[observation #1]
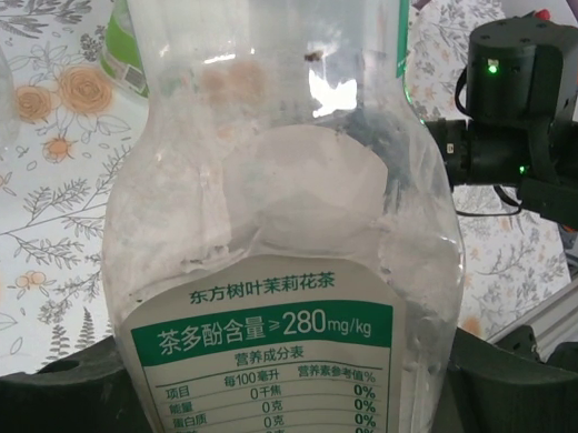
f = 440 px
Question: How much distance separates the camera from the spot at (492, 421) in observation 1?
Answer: 51 mm, roughly.

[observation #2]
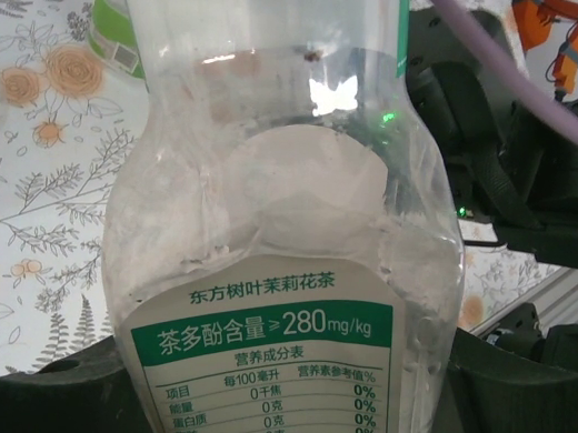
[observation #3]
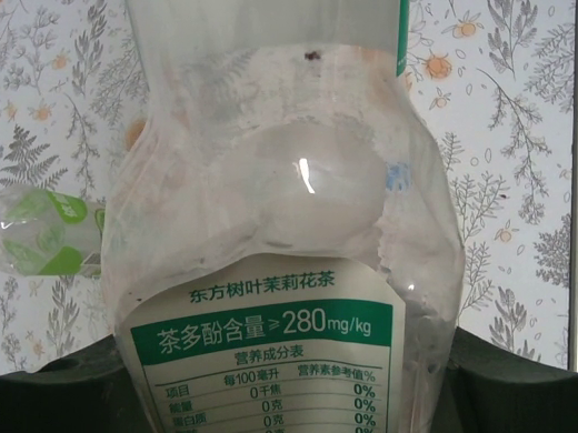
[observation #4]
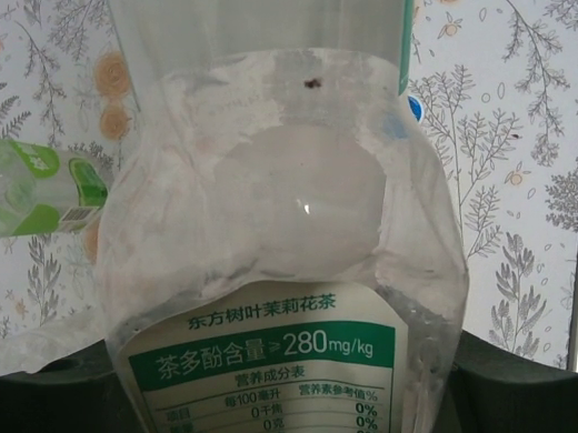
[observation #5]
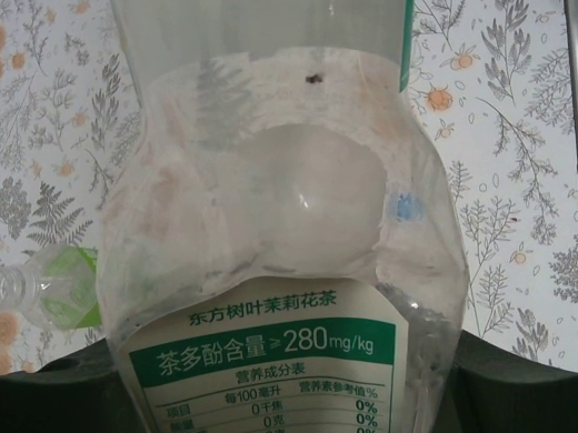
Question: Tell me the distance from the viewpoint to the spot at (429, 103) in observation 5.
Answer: Somewhere near 375 mm.

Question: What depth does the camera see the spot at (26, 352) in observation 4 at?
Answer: Roughly 283 mm from the viewpoint.

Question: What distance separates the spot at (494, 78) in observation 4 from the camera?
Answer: The depth is 313 mm.

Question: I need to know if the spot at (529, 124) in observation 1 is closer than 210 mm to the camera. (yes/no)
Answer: no

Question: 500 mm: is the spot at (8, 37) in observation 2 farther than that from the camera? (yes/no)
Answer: no

